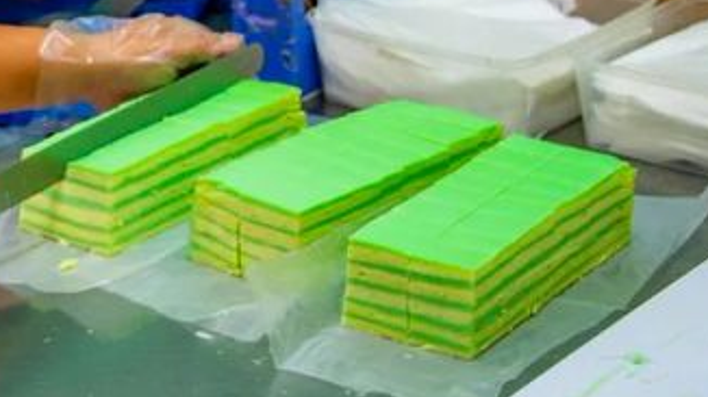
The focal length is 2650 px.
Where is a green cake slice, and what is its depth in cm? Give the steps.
Position in the image: (326, 181)
Edge pixels: (192, 235), (491, 120)
Apparent size = √((491 − 192)² + (235 − 120)²) = 320 px
True size ≈ 22.1 cm
Depth = focal length × true size ÷ apparent size = 2650 × 22.1 ÷ 320 = 183.0 cm
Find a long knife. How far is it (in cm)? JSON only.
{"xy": [74, 150], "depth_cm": 187.0}
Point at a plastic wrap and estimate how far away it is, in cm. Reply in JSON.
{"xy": [441, 372], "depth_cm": 167.8}
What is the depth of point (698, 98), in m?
1.927
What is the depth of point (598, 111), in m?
1.979
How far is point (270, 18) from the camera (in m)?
2.108
